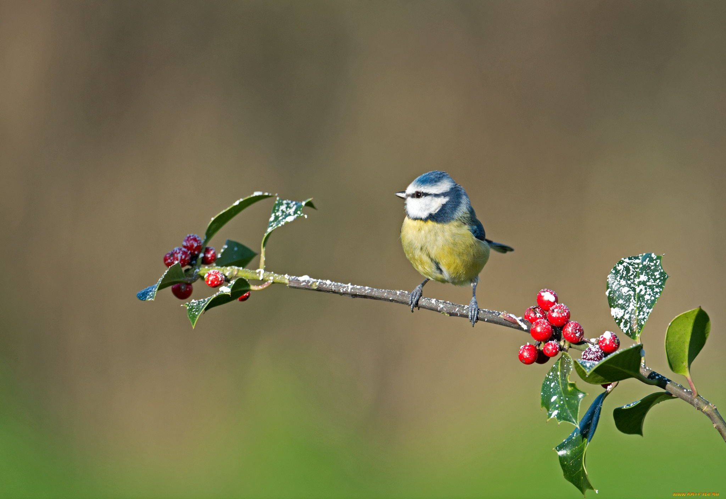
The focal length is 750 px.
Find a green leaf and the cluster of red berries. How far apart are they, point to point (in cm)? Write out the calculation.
Green leaf: at (634, 291), depth ~ 41.3 cm
Cluster of red berries: at (559, 331), depth ~ 43.0 cm
Gap in the image plane ~ 4.4 cm
Depth gap = 43.0 - 41.3 = 1.7 cm
Total distance = sqrt(gap in the image plane**2 + depth gap**2) = sqrt(4.4**2 + 1.7**2) = 4.7 cm
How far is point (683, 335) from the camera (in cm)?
38.4
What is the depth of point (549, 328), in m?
0.43
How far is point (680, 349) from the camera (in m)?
0.39
